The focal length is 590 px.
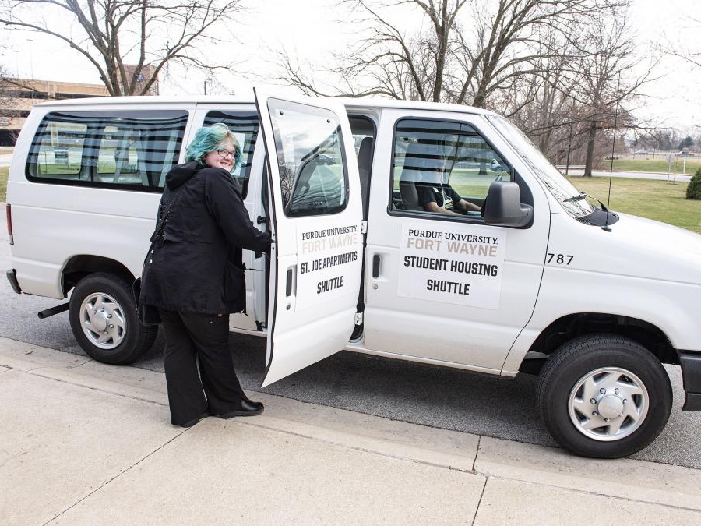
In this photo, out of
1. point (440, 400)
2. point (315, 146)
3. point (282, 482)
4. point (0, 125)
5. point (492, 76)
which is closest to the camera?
point (282, 482)

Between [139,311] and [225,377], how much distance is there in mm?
700

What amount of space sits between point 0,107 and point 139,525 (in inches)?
956

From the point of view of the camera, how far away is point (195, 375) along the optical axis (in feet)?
12.8

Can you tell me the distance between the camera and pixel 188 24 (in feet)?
59.8

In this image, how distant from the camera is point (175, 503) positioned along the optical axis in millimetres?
3001

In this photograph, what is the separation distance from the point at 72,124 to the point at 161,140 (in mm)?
947

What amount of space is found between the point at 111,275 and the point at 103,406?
1.25 meters

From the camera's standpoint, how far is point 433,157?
403 cm

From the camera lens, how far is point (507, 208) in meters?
3.44

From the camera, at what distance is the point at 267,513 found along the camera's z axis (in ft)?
9.61

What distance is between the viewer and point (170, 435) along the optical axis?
369 cm

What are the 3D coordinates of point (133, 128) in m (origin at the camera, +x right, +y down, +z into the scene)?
(-1.74, -1.08, 4.80)

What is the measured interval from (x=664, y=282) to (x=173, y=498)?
117 inches

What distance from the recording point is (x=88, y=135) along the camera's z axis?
4.96 metres

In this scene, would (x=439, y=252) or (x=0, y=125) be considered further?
(x=0, y=125)

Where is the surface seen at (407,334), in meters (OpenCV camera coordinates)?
(0.39, 0.49, 4.03)

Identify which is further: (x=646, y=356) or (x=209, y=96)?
(x=209, y=96)

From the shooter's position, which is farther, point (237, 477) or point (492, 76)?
point (492, 76)

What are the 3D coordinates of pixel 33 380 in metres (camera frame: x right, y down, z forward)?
(-2.34, 0.87, 4.40)

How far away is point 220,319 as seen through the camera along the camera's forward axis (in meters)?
3.82

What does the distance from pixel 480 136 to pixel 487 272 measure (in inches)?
35.4

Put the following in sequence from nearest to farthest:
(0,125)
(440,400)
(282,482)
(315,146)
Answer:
1. (282,482)
2. (315,146)
3. (440,400)
4. (0,125)
